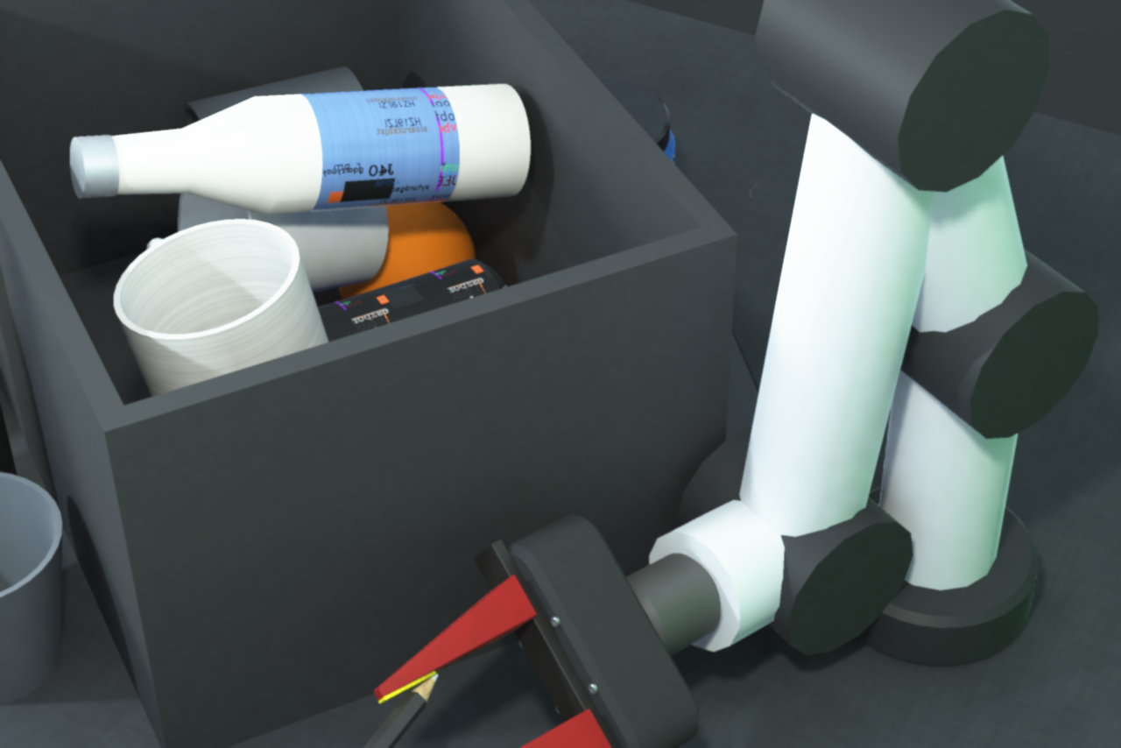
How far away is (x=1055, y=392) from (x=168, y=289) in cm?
42.0

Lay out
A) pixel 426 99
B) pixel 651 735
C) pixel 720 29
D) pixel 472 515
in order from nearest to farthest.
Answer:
pixel 651 735
pixel 472 515
pixel 426 99
pixel 720 29

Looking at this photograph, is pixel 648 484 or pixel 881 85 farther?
pixel 648 484

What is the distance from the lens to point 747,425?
1.230 m

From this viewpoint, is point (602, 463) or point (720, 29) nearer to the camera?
point (602, 463)

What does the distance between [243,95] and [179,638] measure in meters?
0.382

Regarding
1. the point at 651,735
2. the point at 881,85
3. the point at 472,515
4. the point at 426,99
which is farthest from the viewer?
the point at 426,99

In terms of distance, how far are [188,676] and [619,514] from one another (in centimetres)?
22.5

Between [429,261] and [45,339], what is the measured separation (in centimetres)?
28.6

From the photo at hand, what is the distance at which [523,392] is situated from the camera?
101.5 centimetres

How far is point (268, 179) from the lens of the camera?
1101 millimetres

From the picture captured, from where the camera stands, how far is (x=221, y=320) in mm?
1084

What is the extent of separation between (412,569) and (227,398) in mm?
161

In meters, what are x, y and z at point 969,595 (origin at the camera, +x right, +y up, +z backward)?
(0.203, -0.109, -1.096)

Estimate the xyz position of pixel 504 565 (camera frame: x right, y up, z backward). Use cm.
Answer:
(-2.5, -8.6, -99.3)

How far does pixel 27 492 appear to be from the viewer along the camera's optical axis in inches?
42.92

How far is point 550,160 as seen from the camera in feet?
3.848

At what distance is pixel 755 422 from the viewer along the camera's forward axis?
3.376 feet

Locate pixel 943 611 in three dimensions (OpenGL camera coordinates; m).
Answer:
(0.188, -0.117, -1.088)

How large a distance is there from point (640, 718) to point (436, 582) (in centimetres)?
13.9

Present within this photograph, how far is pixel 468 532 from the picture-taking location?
3.464 ft

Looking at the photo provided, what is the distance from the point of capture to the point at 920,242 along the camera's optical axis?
924 mm
